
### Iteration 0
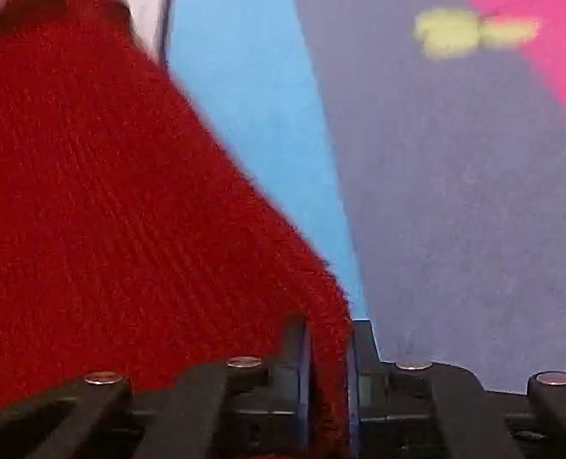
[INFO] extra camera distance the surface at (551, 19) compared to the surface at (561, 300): 6 inches
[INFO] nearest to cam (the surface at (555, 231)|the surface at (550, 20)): The surface at (555, 231)
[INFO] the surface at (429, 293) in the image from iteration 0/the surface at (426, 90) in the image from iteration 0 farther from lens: The surface at (426, 90) in the image from iteration 0

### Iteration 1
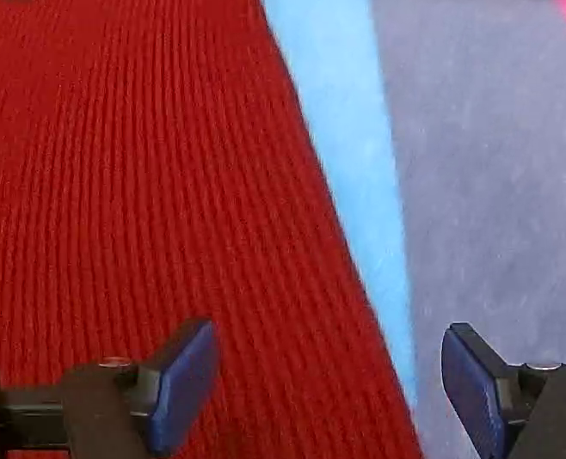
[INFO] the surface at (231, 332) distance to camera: 9 inches
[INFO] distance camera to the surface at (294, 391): 8 inches

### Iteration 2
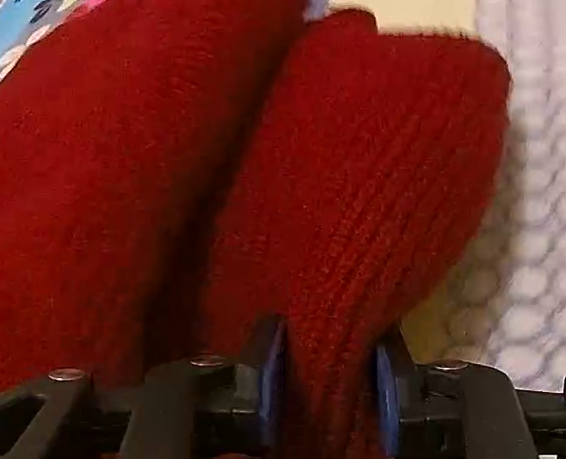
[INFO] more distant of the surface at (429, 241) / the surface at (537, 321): The surface at (537, 321)
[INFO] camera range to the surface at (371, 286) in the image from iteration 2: 6 inches
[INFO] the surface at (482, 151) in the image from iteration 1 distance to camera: 12 inches
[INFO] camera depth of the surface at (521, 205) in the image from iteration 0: 11 inches
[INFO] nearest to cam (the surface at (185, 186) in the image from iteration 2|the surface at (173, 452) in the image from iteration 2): The surface at (173, 452) in the image from iteration 2
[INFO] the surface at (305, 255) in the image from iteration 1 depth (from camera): 10 inches
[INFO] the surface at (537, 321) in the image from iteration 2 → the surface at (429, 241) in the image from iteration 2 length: 3 inches
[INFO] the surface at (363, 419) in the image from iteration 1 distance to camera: 8 inches
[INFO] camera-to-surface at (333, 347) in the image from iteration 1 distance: 9 inches
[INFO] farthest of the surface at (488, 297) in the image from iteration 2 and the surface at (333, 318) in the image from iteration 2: The surface at (488, 297) in the image from iteration 2
